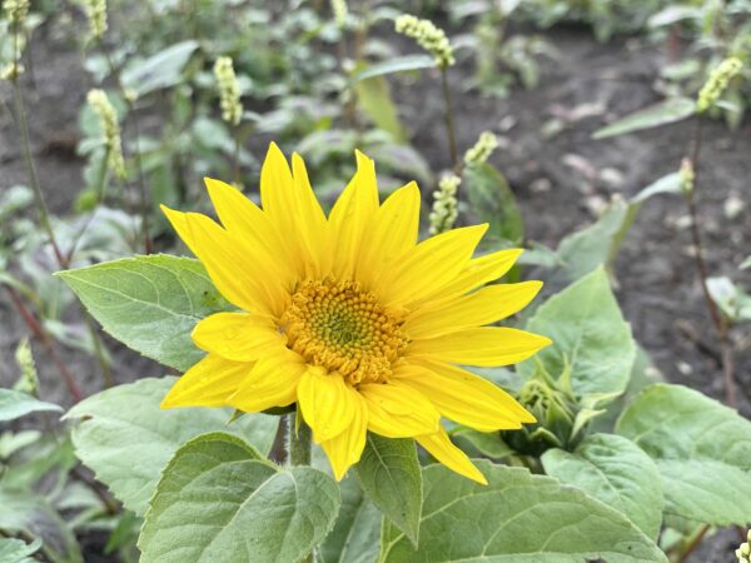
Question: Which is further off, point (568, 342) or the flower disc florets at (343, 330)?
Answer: point (568, 342)

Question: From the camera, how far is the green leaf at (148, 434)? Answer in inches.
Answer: 20.6

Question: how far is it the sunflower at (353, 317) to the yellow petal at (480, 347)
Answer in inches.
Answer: 1.8

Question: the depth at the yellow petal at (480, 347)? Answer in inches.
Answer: 18.0

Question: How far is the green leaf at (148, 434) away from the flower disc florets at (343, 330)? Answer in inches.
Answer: 4.2

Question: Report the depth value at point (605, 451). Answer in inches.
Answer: 20.3

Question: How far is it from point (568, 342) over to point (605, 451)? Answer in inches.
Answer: 2.4

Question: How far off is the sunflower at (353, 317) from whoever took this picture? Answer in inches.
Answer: 18.5

